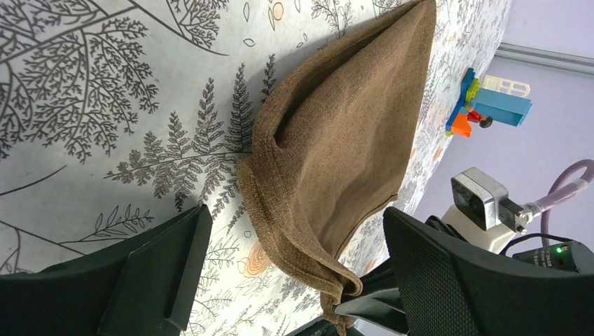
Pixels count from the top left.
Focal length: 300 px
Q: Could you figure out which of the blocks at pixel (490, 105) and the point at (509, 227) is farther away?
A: The farther one is the blocks at pixel (490, 105).
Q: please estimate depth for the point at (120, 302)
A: The point at (120, 302) sits about 3.0 in away.
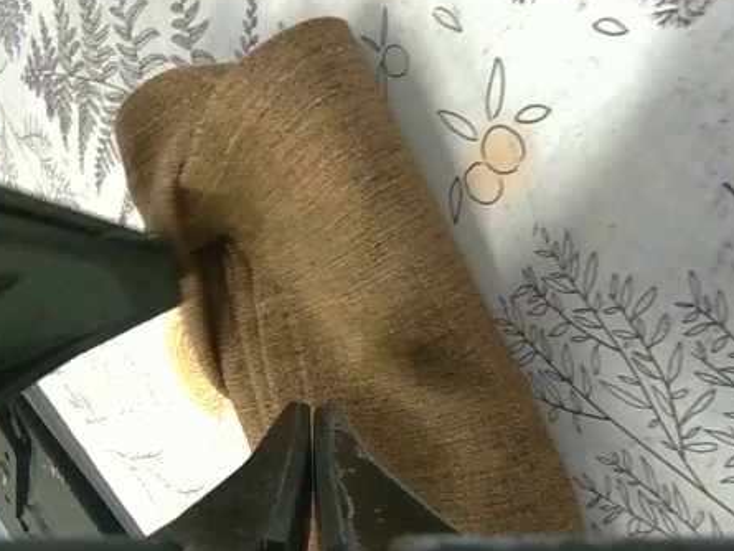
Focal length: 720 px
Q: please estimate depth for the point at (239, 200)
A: The point at (239, 200) sits about 6.2 in away.
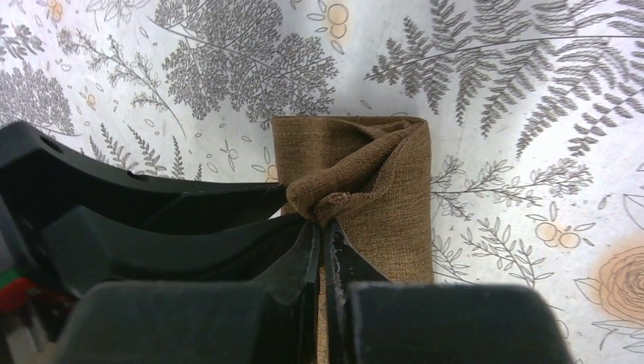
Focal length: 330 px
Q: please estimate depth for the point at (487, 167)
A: The point at (487, 167) sits about 6.3 in away.
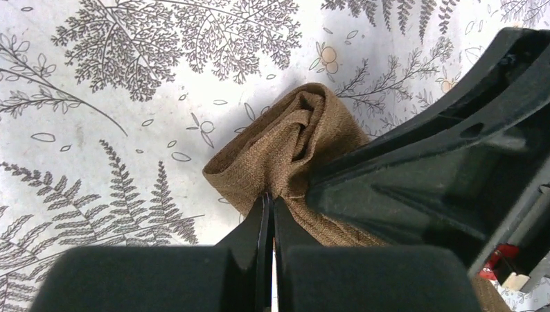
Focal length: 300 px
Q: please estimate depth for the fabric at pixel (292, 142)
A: The fabric at pixel (292, 142) sits about 5.8 in away.
